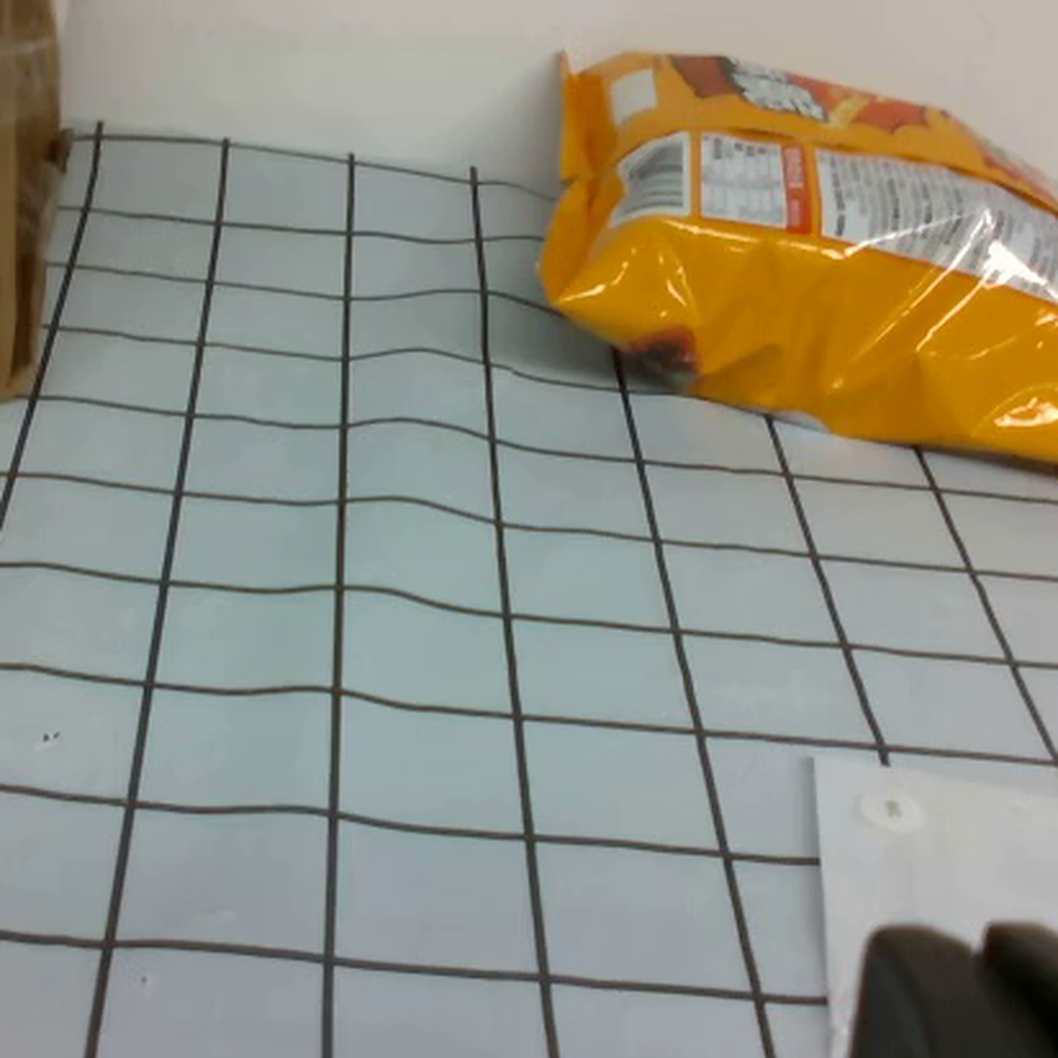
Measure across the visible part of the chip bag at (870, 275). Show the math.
Actual span: about 11.8 cm
Opposite edges: (832, 431), (913, 107)
Apparent span = sqrt((913 - 832)^2 + (431 - 107)^2) = 334 px
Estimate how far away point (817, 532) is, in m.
0.485
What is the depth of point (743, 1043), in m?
0.349
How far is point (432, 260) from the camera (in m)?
0.565
